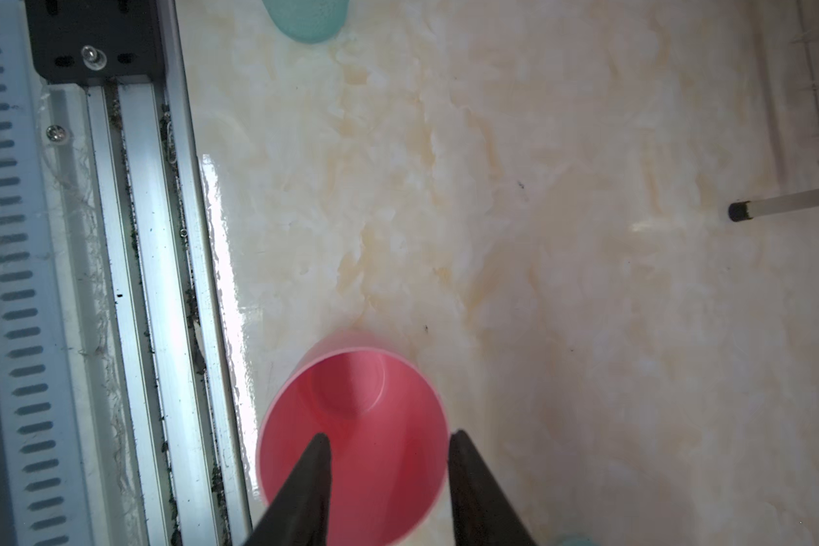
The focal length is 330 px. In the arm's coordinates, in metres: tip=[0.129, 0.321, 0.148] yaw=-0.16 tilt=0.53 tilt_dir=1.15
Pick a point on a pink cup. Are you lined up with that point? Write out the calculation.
Pink cup: at (356, 394)
Going straight down, the gripper lands at: (354, 350)
Error right in the picture: about 0.002 m
Error up in the picture: about -0.029 m
Picture right, in the arm's axes = (cos(yaw), sin(yaw)) = (cos(-0.16), sin(-0.16)) = (0.987, -0.159)
Picture up, in the arm's axes = (-sin(yaw), cos(yaw)) = (0.159, 0.987)
Move = error right * picture right + error up * picture up = 0.002 * (0.987, -0.159) + (-0.029) * (0.159, 0.987) = (-0.003, -0.029) m
Target = tip + move = (0.129, 0.321) + (-0.003, -0.029) = (0.126, 0.292) m
Length of the move = sqrt((-0.003)^2 + (-0.029)^2) = 0.029 m
Lined up (within 0.02 m)? 0.029 >= 0.02, so no
